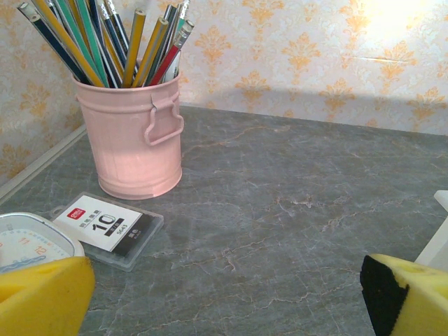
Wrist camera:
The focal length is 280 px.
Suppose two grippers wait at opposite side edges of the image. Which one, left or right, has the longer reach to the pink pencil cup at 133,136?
right
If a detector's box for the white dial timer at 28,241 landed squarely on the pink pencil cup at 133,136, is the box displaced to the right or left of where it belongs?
right
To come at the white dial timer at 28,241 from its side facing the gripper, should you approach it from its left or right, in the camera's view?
right
